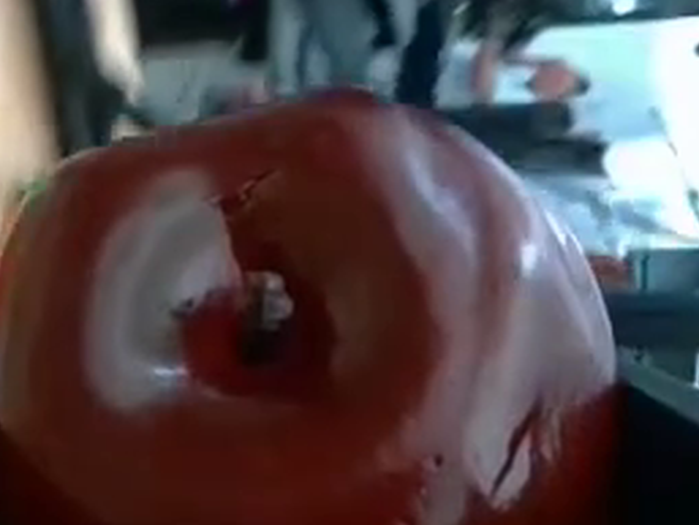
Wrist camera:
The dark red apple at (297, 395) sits 3.3 in from the camera.
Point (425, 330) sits 3.3 in from the camera.
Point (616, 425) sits 3.9 in from the camera.
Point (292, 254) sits 3.4 in from the camera.
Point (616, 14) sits 180.2 in from the camera.
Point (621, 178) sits 185.5 in from the camera.
